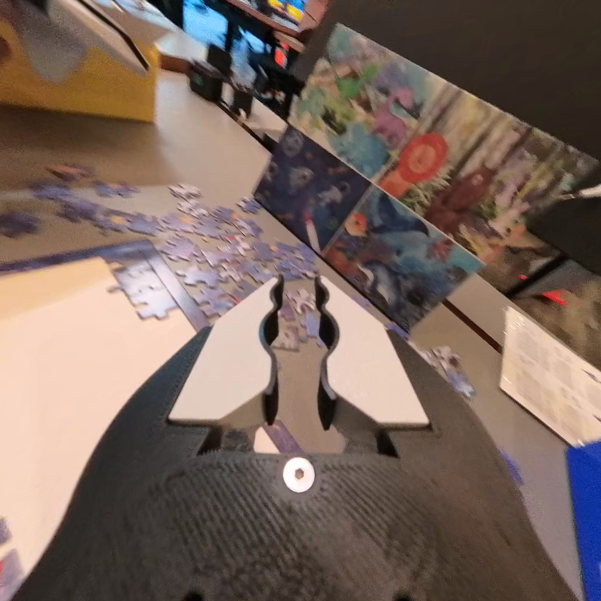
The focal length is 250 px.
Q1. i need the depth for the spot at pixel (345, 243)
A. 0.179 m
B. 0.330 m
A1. B

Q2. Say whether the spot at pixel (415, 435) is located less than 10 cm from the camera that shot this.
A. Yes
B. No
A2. A

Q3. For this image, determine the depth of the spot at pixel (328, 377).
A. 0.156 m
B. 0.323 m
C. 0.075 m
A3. C

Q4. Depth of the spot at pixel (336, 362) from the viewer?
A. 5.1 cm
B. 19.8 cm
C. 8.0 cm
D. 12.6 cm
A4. C

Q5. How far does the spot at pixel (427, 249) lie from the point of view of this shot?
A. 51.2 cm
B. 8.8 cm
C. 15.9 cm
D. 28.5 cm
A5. D

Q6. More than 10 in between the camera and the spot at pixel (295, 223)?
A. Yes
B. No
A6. A

